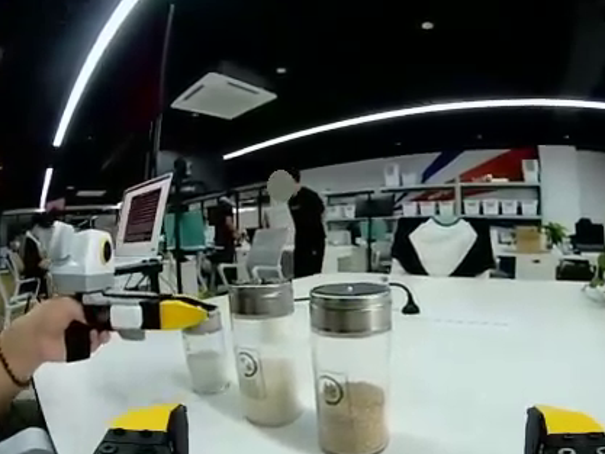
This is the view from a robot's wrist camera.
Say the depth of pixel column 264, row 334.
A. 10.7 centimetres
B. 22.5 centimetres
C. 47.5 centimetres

B. 22.5 centimetres

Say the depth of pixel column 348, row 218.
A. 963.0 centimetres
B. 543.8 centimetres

B. 543.8 centimetres

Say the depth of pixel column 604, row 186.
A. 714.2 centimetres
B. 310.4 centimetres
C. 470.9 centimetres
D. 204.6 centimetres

B. 310.4 centimetres

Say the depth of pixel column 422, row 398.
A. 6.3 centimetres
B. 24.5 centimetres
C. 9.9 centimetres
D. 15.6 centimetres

B. 24.5 centimetres

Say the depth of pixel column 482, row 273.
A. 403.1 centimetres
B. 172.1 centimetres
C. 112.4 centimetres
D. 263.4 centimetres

C. 112.4 centimetres

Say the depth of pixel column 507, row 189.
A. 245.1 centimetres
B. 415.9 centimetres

B. 415.9 centimetres

